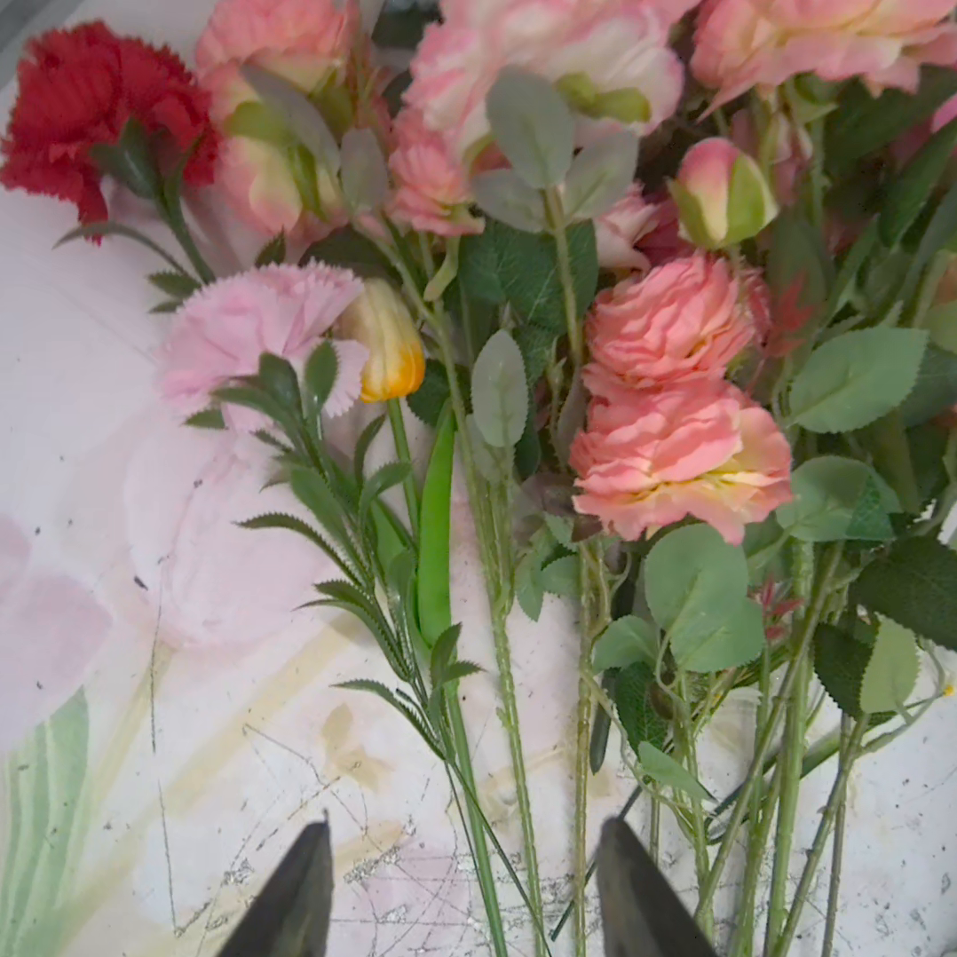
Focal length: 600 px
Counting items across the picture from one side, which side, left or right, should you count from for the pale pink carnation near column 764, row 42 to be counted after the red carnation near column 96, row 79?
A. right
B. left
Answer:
B.
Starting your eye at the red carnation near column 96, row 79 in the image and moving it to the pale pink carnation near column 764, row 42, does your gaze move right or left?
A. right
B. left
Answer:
A.
